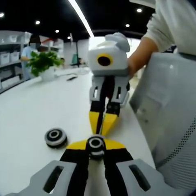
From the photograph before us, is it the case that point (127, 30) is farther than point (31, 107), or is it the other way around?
point (127, 30)

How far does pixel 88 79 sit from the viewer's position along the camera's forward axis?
606 mm

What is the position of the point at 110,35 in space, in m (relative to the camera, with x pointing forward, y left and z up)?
(0.138, -0.026, 0.123)

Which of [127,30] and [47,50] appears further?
[127,30]

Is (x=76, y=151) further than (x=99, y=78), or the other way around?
(x=99, y=78)

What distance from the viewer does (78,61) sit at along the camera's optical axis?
1.947 metres

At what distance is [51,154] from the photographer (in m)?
0.105

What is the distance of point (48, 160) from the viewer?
0.308 ft

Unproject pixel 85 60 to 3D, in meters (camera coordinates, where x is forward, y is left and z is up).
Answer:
(4.852, 0.756, 2.285)

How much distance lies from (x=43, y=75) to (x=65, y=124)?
27.02 inches

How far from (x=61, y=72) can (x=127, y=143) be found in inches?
49.94

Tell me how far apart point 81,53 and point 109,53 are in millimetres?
5388

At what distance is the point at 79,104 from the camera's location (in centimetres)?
26.6

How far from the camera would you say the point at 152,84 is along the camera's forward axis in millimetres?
221

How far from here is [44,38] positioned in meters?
2.653

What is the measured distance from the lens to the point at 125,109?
237 mm

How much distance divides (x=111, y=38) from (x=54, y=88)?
0.425m
